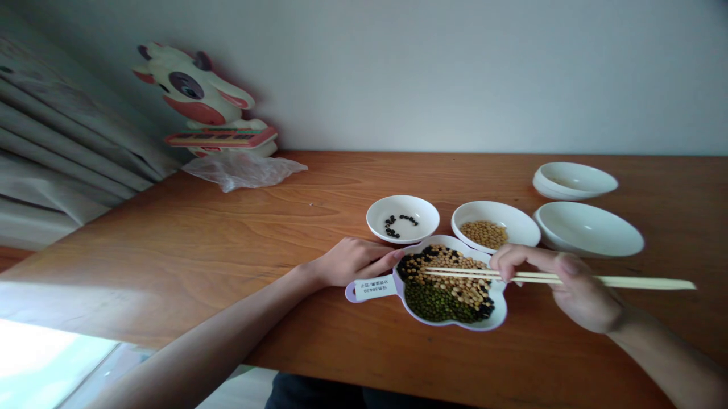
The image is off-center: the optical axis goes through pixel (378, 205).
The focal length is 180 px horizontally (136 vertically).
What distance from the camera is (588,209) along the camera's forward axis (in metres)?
0.278

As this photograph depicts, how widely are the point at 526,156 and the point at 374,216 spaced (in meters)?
0.487

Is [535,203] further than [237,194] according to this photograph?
No

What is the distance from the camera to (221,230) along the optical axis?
35.3cm

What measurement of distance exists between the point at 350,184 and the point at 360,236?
0.606 ft

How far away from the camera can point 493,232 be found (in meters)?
0.301

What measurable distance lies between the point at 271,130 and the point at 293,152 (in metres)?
0.091

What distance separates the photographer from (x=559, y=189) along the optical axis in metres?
0.331

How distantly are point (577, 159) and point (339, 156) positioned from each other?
64.6 cm

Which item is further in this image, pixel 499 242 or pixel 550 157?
pixel 550 157

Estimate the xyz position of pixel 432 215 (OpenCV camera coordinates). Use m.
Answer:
(0.089, 0.022, 0.290)

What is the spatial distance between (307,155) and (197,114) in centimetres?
26.6

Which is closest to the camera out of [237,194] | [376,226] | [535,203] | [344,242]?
[344,242]

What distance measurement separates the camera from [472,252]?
0.259 meters

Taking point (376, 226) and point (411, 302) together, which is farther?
point (376, 226)

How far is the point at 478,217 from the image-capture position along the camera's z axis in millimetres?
317

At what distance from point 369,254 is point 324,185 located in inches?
10.98

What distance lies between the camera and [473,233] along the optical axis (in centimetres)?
30.2

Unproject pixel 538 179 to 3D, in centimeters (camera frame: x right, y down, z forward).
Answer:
(32.5, -7.0, 35.6)

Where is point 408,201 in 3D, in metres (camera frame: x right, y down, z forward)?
(0.054, -0.009, 0.311)

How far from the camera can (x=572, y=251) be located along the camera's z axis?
0.793ft

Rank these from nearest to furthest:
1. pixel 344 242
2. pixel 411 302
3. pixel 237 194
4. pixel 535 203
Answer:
pixel 411 302, pixel 344 242, pixel 535 203, pixel 237 194

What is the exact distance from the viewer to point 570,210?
0.290 meters
